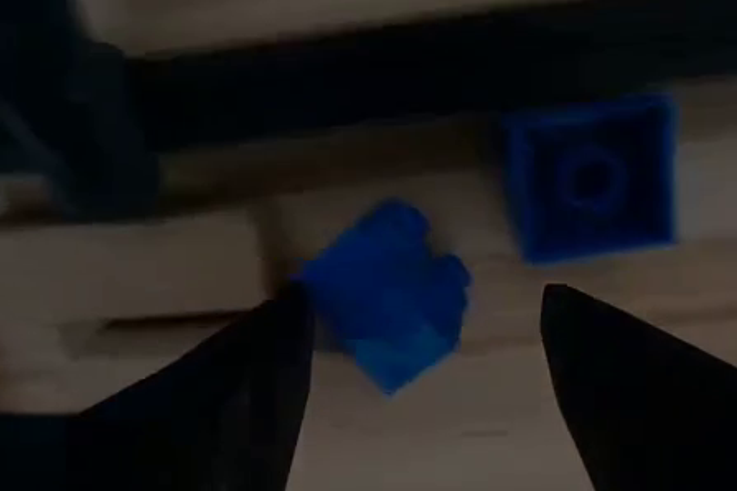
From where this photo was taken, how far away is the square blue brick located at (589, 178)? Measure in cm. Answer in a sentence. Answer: The photo places the square blue brick located at (589, 178) at a depth of 11.2 centimeters.
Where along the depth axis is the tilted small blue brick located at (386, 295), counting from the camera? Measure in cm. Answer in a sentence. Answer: The tilted small blue brick located at (386, 295) sits 10.8 centimeters from the camera.
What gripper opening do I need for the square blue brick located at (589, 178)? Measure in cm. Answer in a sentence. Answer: The square blue brick located at (589, 178) is approximately 3.5 centimeters in width.
